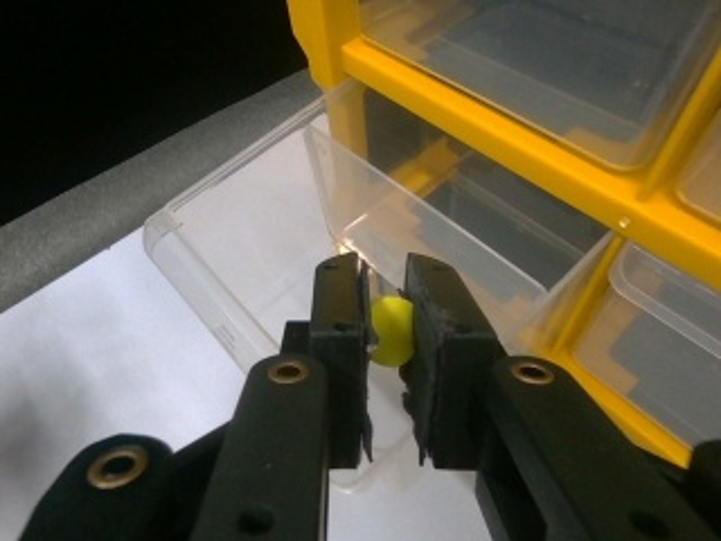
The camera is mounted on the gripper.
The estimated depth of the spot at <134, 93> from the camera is 45.9 in.
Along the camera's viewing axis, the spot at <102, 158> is 48.8 in out.
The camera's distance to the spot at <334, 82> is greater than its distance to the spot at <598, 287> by 1.3 in.
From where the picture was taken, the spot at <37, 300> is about 15.8 in away.
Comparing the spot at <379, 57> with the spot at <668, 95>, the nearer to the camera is the spot at <668, 95>.
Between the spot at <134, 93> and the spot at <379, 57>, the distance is 46.7 in.
